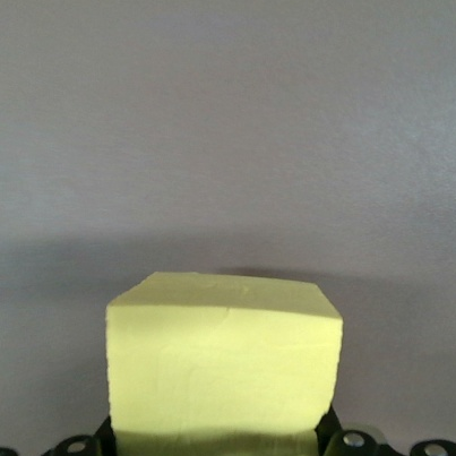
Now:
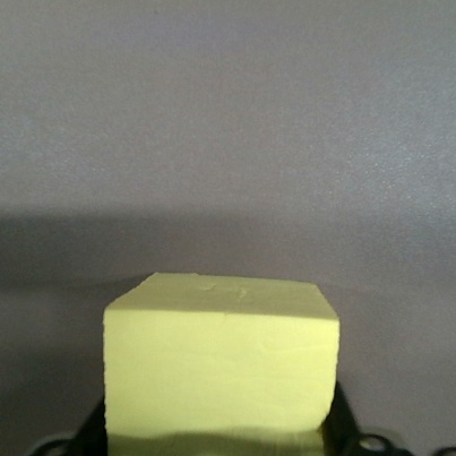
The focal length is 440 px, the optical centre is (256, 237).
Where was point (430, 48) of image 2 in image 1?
[397, 100]
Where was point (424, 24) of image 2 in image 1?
[390, 80]
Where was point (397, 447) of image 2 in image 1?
on the gripper
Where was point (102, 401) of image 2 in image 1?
on the gripper
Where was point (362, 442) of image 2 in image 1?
on the gripper
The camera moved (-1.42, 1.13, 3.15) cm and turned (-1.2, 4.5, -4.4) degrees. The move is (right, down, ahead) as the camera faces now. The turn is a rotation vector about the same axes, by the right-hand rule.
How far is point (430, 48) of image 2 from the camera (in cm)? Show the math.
Match in image 1: (397, 100)
Lens distortion: small
With the camera's turn undone = (397, 100) rotated by (1.2, -4.5, 4.4) degrees = (371, 103)
Parallax in x = 371 − 430 = -59 px
Pixels from centre = 371 − 256 = 115 px
Depth = (focal length × move right − pixels from centre × move ahead) / parallax = (440 × (-1.42) − 115 × 3.15) / (-59) = (-624.8 − 362.25) / (-59) = -987.05 / (-59) = 16.7 cm
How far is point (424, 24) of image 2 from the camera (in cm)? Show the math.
Match in image 1: (390, 80)
Lens distortion: small
With the camera's turn undone = (390, 80) rotated by (1.2, -4.5, 4.4) degrees = (366, 82)
Parallax in x = 366 − 424 = -58 px
Pixels from centre = 366 − 256 = 110 px
Depth = (focal length × move right − pixels from centre × move ahead) / parallax = (440 × (-1.42) − 110 × 3.15) / (-58) = (-624.8 − 346.5) / (-58) = -971.3 / (-58) = 16.7 cm
